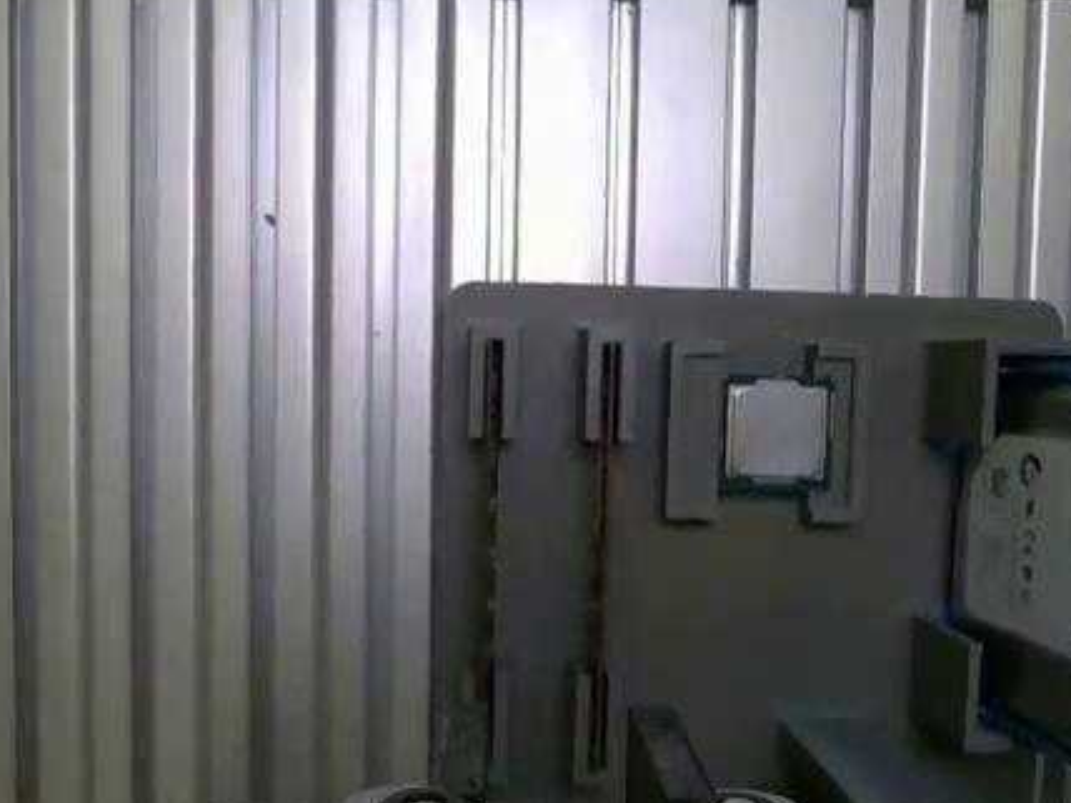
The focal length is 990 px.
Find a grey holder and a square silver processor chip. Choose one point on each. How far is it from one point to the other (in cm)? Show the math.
Grey holder: pixel (686, 644), depth ≈ 32.8 cm
Square silver processor chip: pixel (779, 426), depth ≈ 31.3 cm
Difference across the image ≈ 7.7 cm
Depth difference = 32.8 − 31.3 = 1.5 cm
Total distance = √(difference across the image² + depth difference²) = √(7.7² + 1.5²) = 7.8 cm
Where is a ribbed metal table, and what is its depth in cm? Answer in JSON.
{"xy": [138, 444], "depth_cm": 32.9}
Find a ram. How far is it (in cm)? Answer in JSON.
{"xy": [496, 566], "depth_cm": 32.5}
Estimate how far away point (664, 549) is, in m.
0.33
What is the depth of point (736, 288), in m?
0.32
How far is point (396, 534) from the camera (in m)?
0.33
